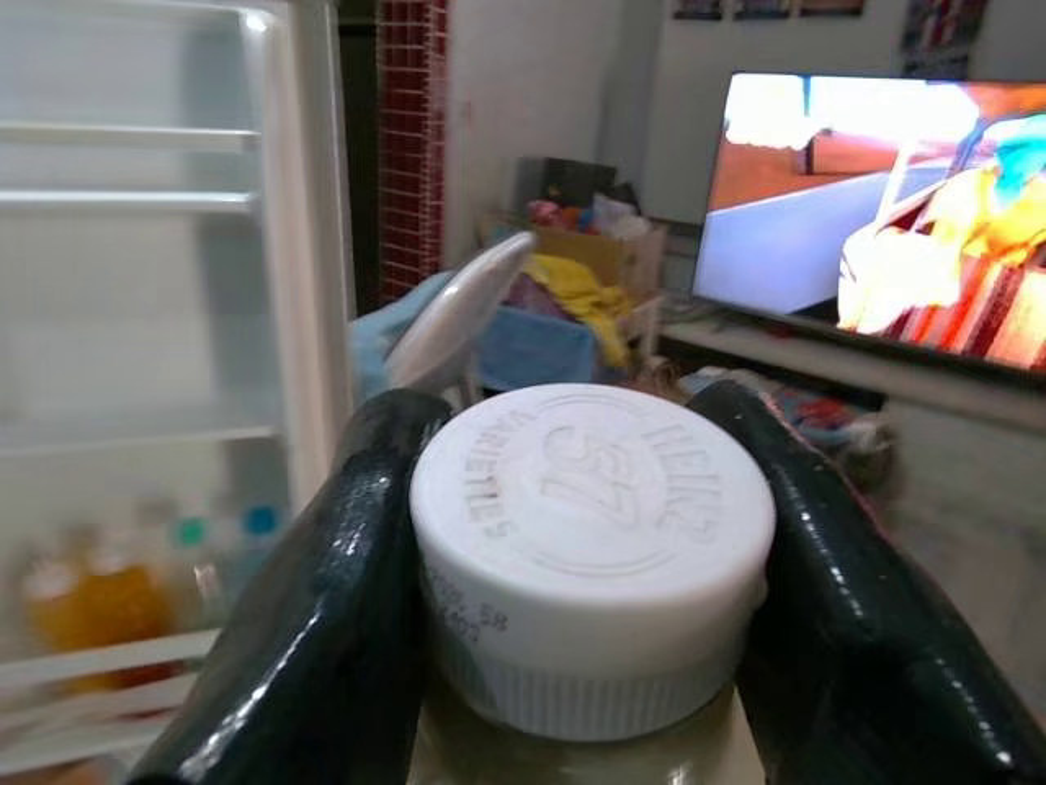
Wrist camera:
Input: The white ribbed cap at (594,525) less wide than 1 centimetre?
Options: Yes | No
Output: No
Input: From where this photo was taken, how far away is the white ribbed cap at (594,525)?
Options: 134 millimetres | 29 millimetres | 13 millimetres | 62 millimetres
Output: 62 millimetres
